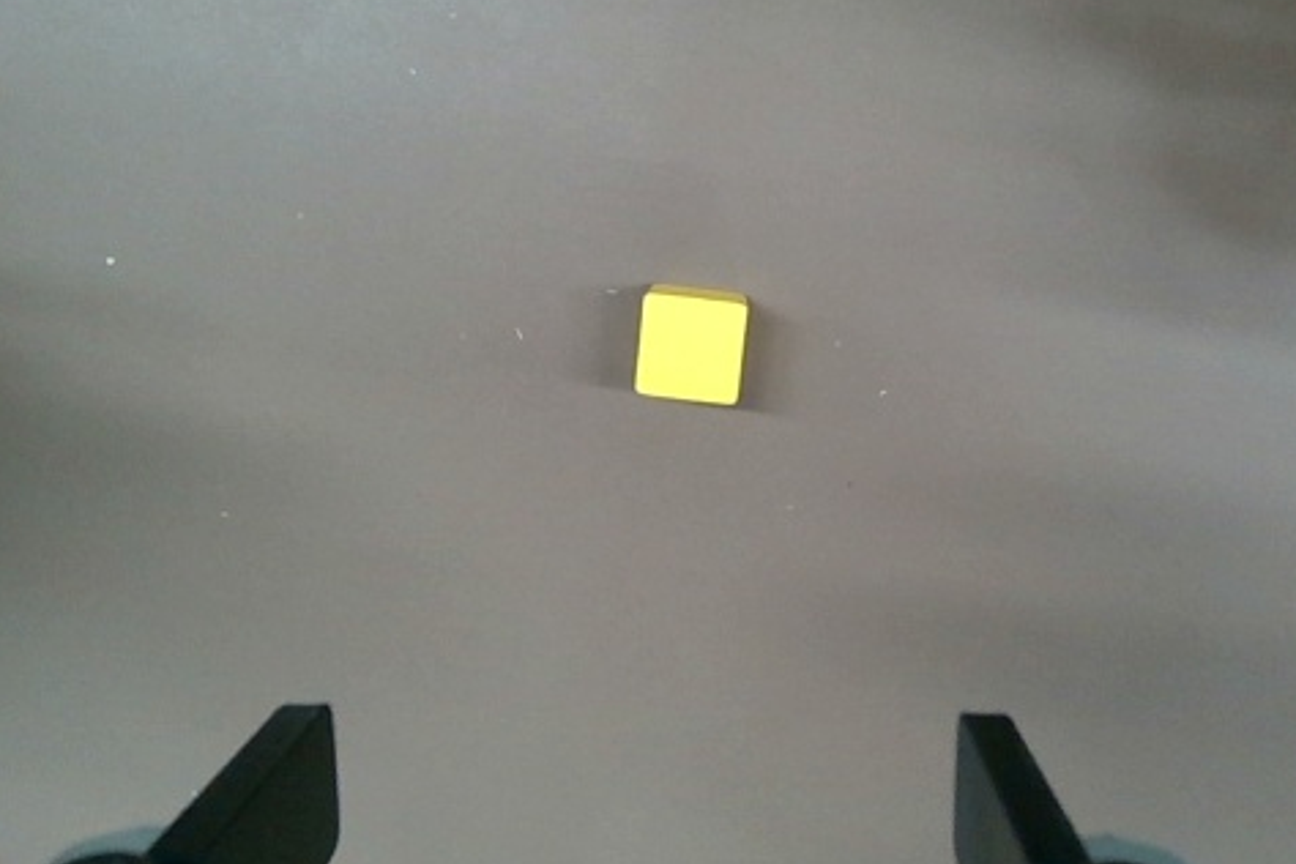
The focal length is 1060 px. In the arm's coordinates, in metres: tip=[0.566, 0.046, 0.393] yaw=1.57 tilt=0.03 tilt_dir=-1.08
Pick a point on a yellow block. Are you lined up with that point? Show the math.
Yellow block: at (693, 329)
Going straight down, the gripper lands at: (717, 385)
Error right in the picture ≈ -0.011 m
Error up in the picture ≈ 0.027 m
Picture right, in the arm's axes = (cos(yaw), sin(yaw)) = (cos(1.57), sin(1.57)) = (0.001, 1.000)
Picture up, in the arm's axes = (-sin(yaw), cos(yaw)) = (-1.000, 0.001)
Move = error right · picture right + error up · picture up = -0.011 · (0.001, 1.000) + 0.027 · (-1.000, 0.001) = (-0.027, -0.011) m
Target = tip + move = (0.566, 0.046) + (-0.027, -0.011) = (0.539, 0.035) m
Length of the move = √((-0.027)² + (-0.011)²) = 0.029 m
Lined up (within 0.02 m)? 0.029 ≥ 0.02, so no
